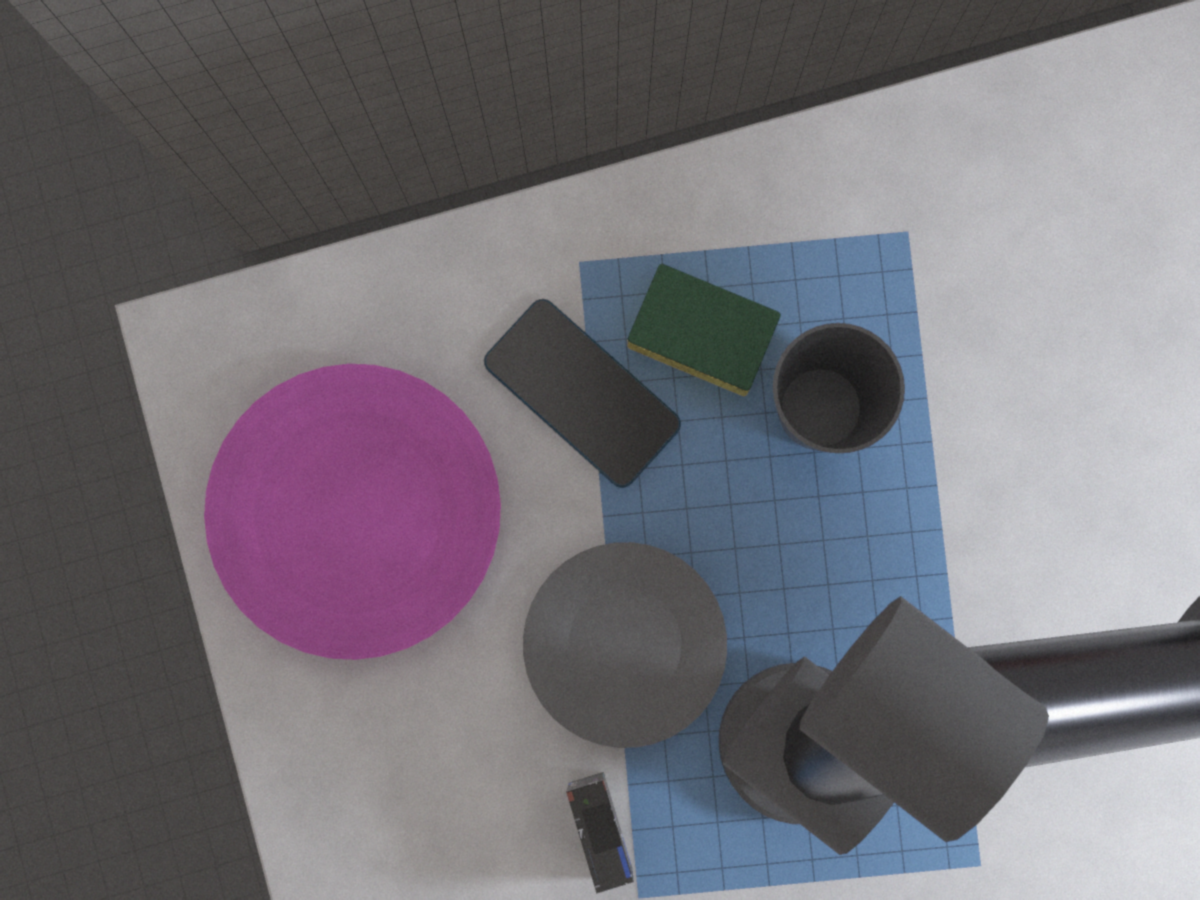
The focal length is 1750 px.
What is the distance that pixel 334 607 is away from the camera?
128.0 centimetres

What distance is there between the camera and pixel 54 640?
209.2 centimetres

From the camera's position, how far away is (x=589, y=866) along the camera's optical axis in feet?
3.89

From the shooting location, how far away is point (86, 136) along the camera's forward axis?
216.0 centimetres

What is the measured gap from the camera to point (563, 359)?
129.8 centimetres

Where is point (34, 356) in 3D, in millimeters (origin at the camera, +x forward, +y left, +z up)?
(2130, 690, 114)

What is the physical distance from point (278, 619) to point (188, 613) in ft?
2.86

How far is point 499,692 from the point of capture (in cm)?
128.0

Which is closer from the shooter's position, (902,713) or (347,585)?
(902,713)

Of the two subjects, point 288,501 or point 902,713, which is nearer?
point 902,713

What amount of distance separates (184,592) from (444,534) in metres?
0.90

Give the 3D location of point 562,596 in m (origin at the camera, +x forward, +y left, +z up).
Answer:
(1.276, 0.027, -0.107)

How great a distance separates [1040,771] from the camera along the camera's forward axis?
4.174ft

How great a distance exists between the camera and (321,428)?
1.30 metres

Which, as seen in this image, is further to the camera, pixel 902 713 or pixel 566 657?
pixel 566 657

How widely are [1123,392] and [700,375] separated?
317 millimetres

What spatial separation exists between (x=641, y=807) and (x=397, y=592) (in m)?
0.24
